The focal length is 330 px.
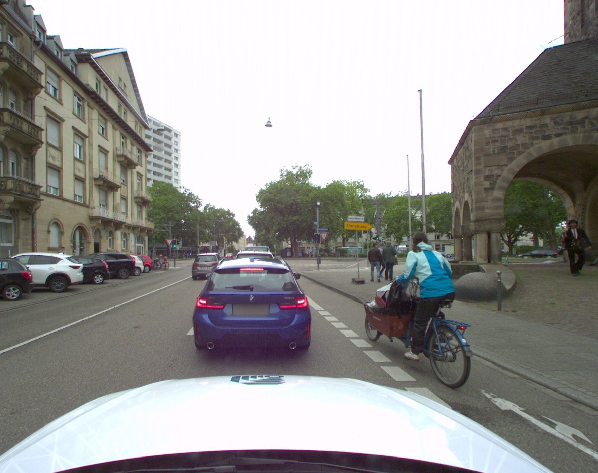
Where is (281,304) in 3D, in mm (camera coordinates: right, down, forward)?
(-271, 928, 4462)

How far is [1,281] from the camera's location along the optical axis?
32.2ft

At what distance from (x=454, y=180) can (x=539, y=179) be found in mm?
4062

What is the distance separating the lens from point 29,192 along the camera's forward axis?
1744 centimetres

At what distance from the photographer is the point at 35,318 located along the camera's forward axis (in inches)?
296

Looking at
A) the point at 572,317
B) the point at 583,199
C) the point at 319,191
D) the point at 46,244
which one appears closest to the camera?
the point at 572,317

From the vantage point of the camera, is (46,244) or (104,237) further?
(104,237)

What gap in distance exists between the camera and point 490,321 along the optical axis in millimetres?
7179

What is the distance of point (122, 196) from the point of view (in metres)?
33.6

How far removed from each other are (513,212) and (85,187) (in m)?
63.0

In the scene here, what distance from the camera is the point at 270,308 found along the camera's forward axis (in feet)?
14.5

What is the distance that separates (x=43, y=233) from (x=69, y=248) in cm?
333

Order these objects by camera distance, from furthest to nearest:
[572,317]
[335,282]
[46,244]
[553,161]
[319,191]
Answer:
[319,191] > [46,244] > [553,161] > [335,282] > [572,317]

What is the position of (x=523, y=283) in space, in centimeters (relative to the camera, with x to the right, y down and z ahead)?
(693, 149, 1144)

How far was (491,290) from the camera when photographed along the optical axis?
30.8 ft

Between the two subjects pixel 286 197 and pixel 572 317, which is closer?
pixel 572 317

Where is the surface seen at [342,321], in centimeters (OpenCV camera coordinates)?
(90, 187, 742)

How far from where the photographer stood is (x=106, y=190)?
29932 mm

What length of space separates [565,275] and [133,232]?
122 feet

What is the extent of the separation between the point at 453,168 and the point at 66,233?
2708 centimetres

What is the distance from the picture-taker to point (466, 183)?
17.4m

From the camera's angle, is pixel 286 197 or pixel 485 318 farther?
pixel 286 197

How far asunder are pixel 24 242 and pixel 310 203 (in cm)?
5399
